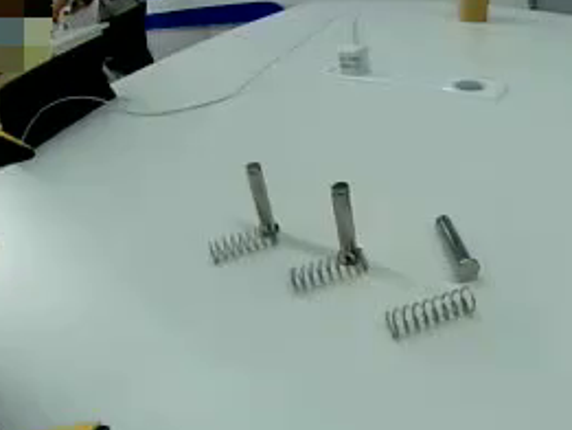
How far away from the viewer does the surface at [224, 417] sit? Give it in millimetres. 226 mm
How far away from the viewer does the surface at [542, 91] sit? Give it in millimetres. 499 mm
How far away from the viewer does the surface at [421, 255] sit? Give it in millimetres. 301 mm
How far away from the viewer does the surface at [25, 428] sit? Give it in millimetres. 235 mm
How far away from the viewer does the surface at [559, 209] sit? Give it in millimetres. 309 mm
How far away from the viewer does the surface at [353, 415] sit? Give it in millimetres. 214 mm
